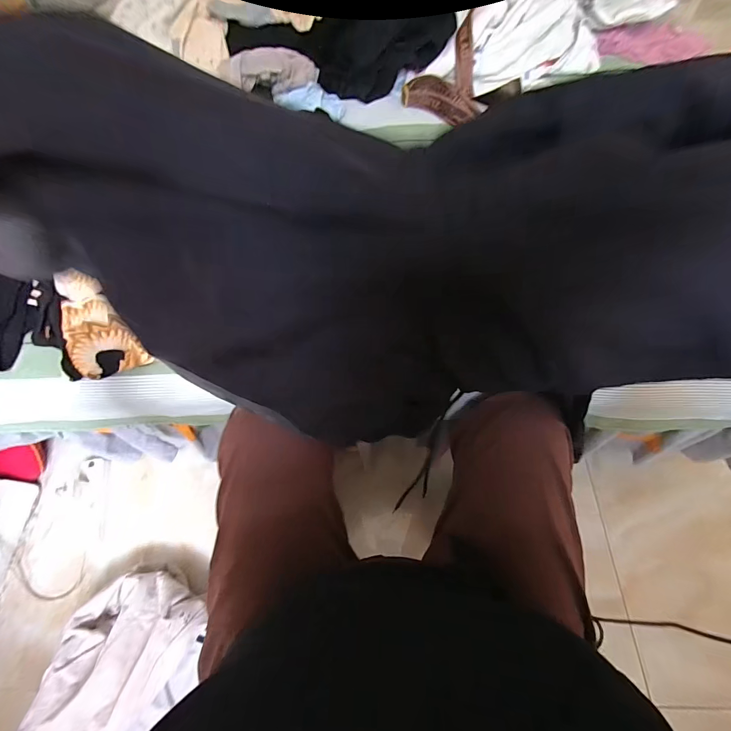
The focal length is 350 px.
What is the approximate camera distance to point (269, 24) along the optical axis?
0.729m

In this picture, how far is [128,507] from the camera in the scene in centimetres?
80.4

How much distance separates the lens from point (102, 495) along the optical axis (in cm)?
80.2

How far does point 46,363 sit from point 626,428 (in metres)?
0.907

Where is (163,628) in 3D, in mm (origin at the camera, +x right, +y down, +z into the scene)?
(-337, 440, 589)

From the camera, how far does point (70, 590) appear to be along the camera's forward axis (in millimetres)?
726

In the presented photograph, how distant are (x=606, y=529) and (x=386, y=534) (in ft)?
1.597

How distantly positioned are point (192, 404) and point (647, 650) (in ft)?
3.548

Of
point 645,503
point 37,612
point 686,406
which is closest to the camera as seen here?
point 686,406

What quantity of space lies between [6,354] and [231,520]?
43.8cm

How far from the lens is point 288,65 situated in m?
0.690

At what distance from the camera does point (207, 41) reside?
27.99 inches

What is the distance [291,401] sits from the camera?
30.0cm

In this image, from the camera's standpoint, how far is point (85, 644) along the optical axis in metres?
0.606

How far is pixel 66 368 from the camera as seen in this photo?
0.491 metres

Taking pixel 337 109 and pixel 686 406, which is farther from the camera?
pixel 337 109

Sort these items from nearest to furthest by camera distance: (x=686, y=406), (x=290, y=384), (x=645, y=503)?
1. (x=290, y=384)
2. (x=686, y=406)
3. (x=645, y=503)

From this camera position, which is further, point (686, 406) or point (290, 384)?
point (686, 406)

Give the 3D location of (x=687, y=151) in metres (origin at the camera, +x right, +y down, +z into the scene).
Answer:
(0.157, -0.104, 0.171)

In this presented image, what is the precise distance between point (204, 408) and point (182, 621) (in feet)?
1.215

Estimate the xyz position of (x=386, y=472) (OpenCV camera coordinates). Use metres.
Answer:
(0.048, 0.248, 0.818)

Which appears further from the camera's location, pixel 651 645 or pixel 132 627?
pixel 651 645

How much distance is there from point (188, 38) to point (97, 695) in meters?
1.186
